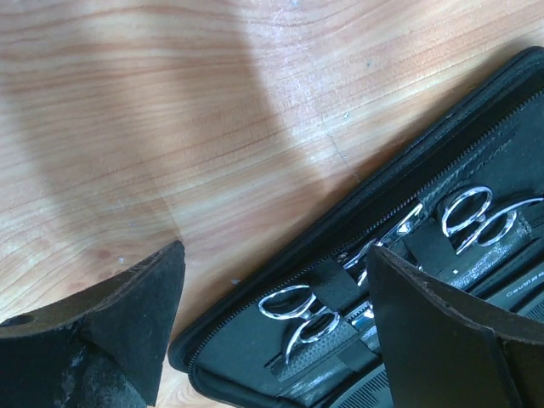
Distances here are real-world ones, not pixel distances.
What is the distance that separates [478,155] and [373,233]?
0.056m

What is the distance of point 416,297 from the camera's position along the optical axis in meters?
0.095

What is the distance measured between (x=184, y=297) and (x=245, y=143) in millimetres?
78

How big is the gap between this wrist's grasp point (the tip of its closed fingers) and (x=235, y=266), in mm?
26

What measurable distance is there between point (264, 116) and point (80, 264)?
9.0 cm

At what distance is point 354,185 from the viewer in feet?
0.527

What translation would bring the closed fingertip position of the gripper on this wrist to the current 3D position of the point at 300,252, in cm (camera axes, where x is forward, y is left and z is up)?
(1.6, -1.2, -0.3)

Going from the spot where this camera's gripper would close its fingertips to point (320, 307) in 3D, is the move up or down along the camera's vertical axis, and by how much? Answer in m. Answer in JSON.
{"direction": "down", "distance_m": 0.033}

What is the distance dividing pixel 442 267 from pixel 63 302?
17.9cm

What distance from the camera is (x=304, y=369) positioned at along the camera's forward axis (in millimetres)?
213

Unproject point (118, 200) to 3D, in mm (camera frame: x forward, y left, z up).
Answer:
(132, 55, 1)

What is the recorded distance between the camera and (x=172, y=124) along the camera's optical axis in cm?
12.3

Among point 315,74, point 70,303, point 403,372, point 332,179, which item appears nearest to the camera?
point 70,303

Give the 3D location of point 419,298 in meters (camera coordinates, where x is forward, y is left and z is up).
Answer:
(0.093, -0.038, -0.024)

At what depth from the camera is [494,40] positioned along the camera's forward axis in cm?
14.1

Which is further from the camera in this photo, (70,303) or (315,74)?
(315,74)

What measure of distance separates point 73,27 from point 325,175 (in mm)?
99

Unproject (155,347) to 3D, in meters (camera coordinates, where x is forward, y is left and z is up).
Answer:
(0.112, 0.036, -0.044)

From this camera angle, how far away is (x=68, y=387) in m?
0.066

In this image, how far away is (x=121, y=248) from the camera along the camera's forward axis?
14.3 centimetres

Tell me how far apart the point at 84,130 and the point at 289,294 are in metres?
0.108

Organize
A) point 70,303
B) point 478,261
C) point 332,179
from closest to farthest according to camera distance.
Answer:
point 70,303, point 332,179, point 478,261

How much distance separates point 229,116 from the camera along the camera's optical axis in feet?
0.416

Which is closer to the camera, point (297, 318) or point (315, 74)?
point (315, 74)

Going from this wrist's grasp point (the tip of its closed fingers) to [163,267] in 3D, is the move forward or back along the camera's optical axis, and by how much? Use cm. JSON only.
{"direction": "back", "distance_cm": 3.0}

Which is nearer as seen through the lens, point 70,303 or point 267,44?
point 70,303

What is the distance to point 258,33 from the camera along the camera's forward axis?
0.115 meters
